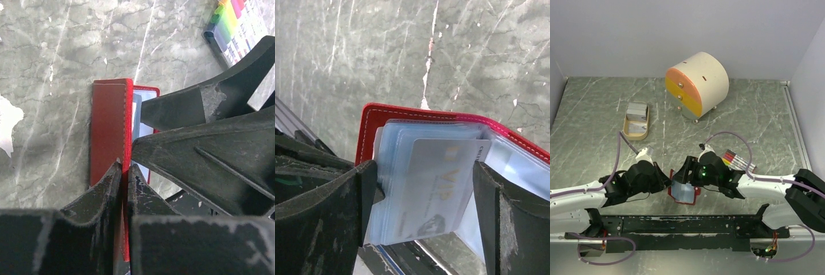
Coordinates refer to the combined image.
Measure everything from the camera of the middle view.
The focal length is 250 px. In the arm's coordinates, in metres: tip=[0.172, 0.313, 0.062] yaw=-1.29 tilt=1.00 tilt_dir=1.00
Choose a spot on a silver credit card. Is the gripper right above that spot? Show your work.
Silver credit card: pixel (439, 183)
Spot straight below the gripper: (429, 166)
Gap right in the picture ≈ -0.003 m
Gap up in the picture ≈ -0.015 m
Picture right, in the arm's axes = (cos(yaw), sin(yaw)) = (cos(-1.29), sin(-1.29)) = (0.277, -0.961)
Picture up, in the arm's axes = (-sin(yaw), cos(yaw)) = (0.961, 0.277)
Move = gap right * picture right + gap up * picture up = -0.003 * (0.277, -0.961) + (-0.015) * (0.961, 0.277) = (-0.015, -0.001) m
Goal = tip + move = (0.172, 0.313) + (-0.015, -0.001) = (0.157, 0.312) m
Distance to move = sqrt((-0.015)^2 + (-0.001)^2) = 0.015 m
Lined up (within 0.02 m)? 0.015 < 0.02, so yes
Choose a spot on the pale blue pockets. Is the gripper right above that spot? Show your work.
Pale blue pockets: pixel (525, 172)
Spot straight below the gripper: (429, 166)
Gap right in the picture ≈ 0.038 m
Gap up in the picture ≈ -0.006 m
Picture right, in the arm's axes = (cos(yaw), sin(yaw)) = (cos(-1.29), sin(-1.29)) = (0.277, -0.961)
Picture up, in the arm's axes = (-sin(yaw), cos(yaw)) = (0.961, 0.277)
Move = gap right * picture right + gap up * picture up = 0.038 * (0.277, -0.961) + (-0.006) * (0.961, 0.277) = (0.005, -0.038) m
Goal = tip + move = (0.172, 0.313) + (0.005, -0.038) = (0.177, 0.275) m
Distance to move = sqrt(0.005^2 + (-0.038)^2) = 0.038 m
Lined up (within 0.02 m)? 0.038 >= 0.02, so no
